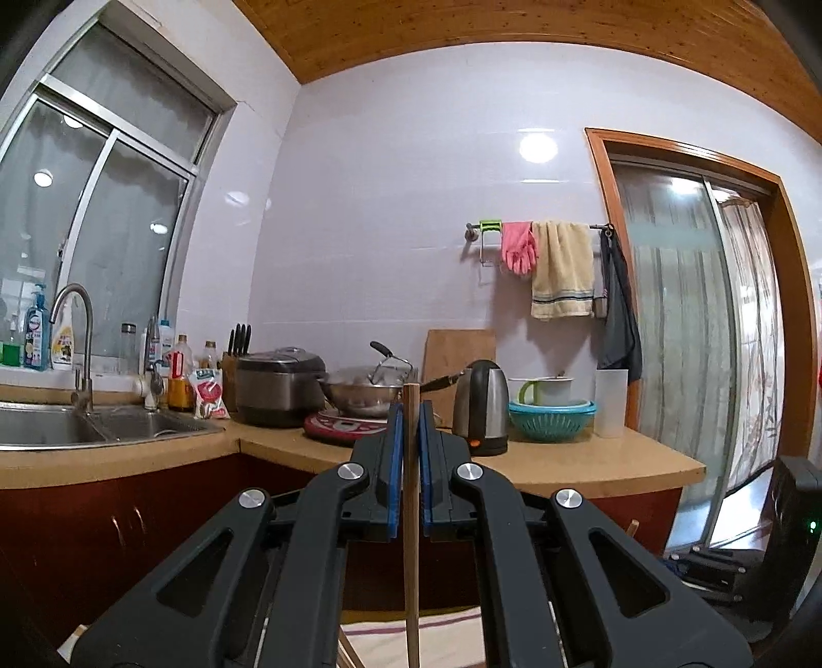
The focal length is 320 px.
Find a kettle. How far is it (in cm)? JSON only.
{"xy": [481, 404], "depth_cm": 70.0}
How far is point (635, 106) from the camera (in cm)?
101.5
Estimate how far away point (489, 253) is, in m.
1.151
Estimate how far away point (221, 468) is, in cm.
64.0
